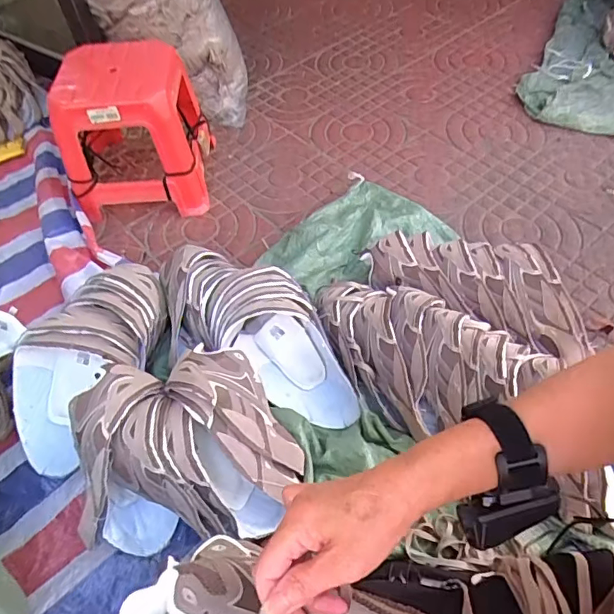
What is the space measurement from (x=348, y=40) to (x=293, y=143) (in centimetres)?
44.4

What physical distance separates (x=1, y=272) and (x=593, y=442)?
109.5 cm

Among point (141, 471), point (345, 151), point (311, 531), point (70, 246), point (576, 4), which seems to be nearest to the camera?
point (311, 531)

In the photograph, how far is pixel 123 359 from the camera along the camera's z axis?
796mm

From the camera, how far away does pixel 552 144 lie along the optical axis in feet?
4.098

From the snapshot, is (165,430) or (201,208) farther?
(201,208)

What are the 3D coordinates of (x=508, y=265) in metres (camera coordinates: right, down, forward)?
(0.339, -0.071, 0.853)

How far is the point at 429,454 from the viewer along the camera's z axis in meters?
0.337

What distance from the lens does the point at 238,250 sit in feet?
3.541

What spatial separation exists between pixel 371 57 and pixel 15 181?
0.985 metres

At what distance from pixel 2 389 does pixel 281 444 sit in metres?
0.498

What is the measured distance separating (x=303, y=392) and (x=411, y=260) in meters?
0.292

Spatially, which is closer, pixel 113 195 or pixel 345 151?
pixel 113 195

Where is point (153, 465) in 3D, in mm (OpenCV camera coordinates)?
(-201, 208, 664)

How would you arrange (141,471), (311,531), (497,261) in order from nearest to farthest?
1. (311,531)
2. (141,471)
3. (497,261)

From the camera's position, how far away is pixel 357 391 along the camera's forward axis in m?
0.792

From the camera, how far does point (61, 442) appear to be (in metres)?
0.803

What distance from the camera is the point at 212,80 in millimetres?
1191

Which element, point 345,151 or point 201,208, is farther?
point 345,151

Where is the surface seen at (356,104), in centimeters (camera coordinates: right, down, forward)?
(13.1, -53.3, 133.1)

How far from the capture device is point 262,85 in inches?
53.12

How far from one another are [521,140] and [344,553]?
1.208 meters

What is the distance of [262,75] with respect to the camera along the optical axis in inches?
53.60
